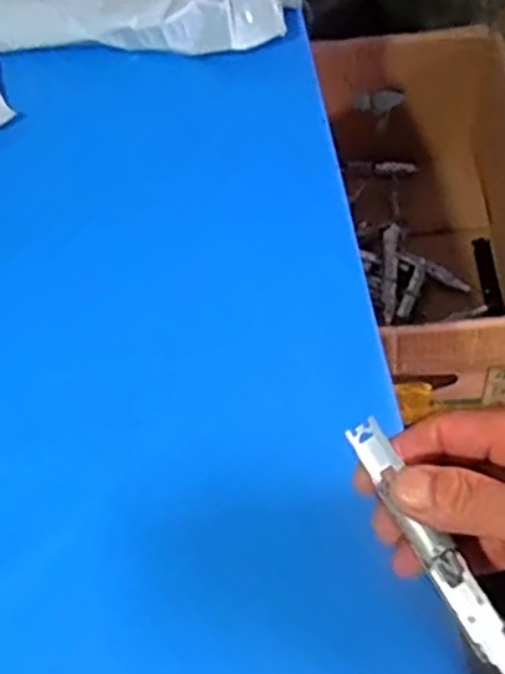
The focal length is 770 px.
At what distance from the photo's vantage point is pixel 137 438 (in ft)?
1.471

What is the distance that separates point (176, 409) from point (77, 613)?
5.05 inches

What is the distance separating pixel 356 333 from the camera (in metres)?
0.462

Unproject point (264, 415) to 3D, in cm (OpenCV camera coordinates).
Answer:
(0.7, 4.7, 45.1)

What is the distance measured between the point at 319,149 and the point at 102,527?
29.1 cm

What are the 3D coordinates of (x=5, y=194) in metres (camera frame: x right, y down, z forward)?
(-0.173, -0.100, 0.543)

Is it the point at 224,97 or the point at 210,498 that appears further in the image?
the point at 224,97

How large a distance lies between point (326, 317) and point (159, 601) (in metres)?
0.194

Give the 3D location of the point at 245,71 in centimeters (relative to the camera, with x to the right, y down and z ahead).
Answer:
(-0.5, -19.3, 56.3)

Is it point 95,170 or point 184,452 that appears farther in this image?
point 95,170

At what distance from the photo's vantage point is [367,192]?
1.045 m

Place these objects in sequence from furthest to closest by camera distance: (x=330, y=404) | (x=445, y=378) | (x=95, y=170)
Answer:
(x=445, y=378)
(x=95, y=170)
(x=330, y=404)

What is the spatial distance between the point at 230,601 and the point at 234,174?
0.290 meters

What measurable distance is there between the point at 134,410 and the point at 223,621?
0.449 ft

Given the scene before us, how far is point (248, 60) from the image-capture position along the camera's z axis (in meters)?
0.566

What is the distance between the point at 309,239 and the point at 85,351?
161 millimetres

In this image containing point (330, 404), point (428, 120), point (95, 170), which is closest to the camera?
point (330, 404)

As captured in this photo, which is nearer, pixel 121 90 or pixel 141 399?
pixel 141 399

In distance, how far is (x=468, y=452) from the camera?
33.6 centimetres

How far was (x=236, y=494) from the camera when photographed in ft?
1.398

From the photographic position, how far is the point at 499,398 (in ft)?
2.638

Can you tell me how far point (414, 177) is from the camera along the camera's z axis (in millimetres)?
1054

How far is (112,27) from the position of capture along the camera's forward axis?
1.935ft
